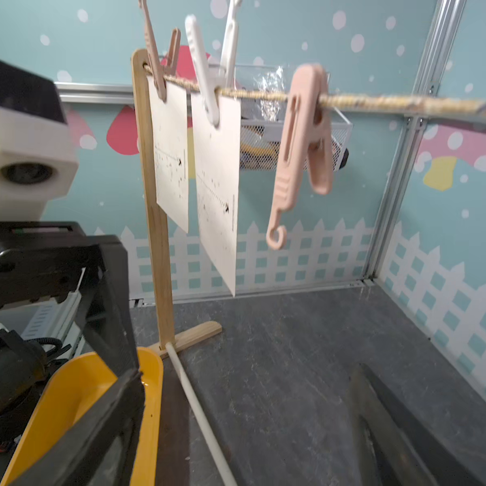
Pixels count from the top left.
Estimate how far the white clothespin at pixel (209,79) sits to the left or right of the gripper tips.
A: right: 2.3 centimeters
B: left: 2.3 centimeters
B
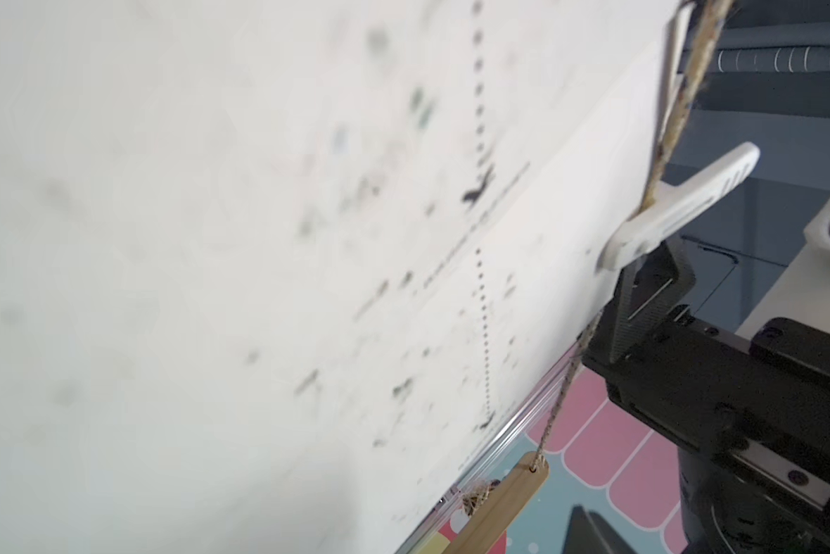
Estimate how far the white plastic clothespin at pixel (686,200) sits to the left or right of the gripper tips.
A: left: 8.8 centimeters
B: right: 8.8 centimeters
B
